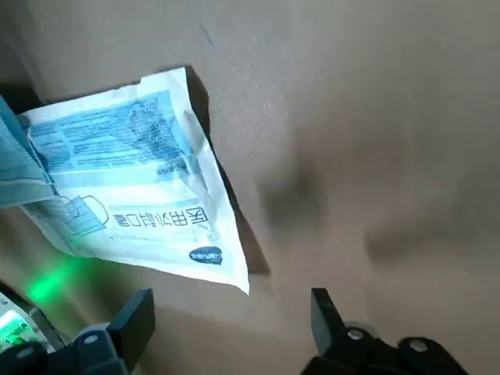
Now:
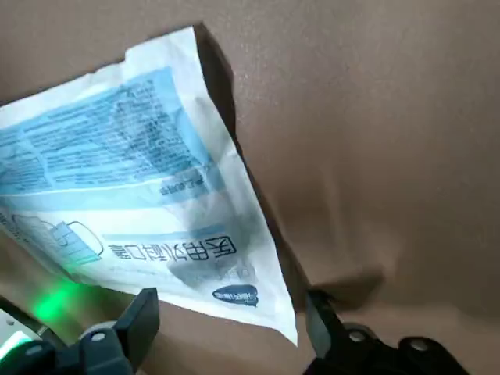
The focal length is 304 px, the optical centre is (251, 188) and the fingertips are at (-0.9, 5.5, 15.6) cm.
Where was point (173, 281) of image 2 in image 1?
[160, 245]
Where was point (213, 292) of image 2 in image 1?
[189, 253]
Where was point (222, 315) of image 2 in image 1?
[196, 276]
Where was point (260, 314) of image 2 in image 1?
[223, 271]
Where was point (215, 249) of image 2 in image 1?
[192, 217]
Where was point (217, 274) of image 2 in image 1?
[193, 238]
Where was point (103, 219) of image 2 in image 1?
[112, 193]
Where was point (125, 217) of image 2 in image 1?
[127, 194]
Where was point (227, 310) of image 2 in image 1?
[199, 270]
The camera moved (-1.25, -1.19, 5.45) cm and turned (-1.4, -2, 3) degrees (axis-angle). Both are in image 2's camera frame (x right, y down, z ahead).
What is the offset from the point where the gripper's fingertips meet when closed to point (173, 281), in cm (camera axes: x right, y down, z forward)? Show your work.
In image 1: (160, 245)
Lens distortion: small
With the camera's turn undone = (160, 245) rotated by (1.4, 2, -3) degrees = (175, 241)
Disparity in y = 241 - 281 = -40 px
Pixels from centre = 241 - 188 = 53 px
Depth = (focal length * move down - pixels from centre * move ahead) / disparity = (304 * (-1.19) - 53 * 5.45) / (-40) = (-361.76 - 288.85) / (-40) = -650.61 / (-40) = 16.3 cm
Right of the camera = (x - centre x) * depth / focal length = (173 - 251) * 16.3 / 304 = -4.2 cm
Down from the camera = (y - centre y) * depth / focal length = (281 - 188) * 16.3 / 304 = 5.0 cm
Offset = (right, down, depth) - fingertips = (-4.2, 5.0, 16.3) - (-0.9, 5.5, 15.6) = (-3.3, -0.5, 0.7) cm
If I closed now, would that point be between the fingertips? maybe
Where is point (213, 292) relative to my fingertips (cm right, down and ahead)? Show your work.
In image 1: (189, 253)
Lens distortion: small
With the camera's turn undone = (189, 253) rotated by (1.4, 2, -3) degrees = (204, 248)
Disparity in y = 248 - 292 = -44 px
Pixels from centre = 248 - 188 = 60 px
Depth = (focal length * move down - pixels from centre * move ahead) / disparity = (304 * (-1.19) - 60 * 5.45) / (-44) = (-361.76 - 327) / (-44) = -688.76 / (-44) = 15.7 cm
Right of the camera = (x - centre x) * depth / focal length = (213 - 251) * 15.7 / 304 = -2.0 cm
Down from the camera = (y - centre y) * depth / focal length = (292 - 188) * 15.7 / 304 = 5.4 cm
Offset = (right, down, depth) - fingertips = (-2.0, 5.4, 15.7) - (-0.9, 5.5, 15.6) = (-1.1, -0.1, 0.1) cm
If I closed now, would that point be between the fingertips? yes
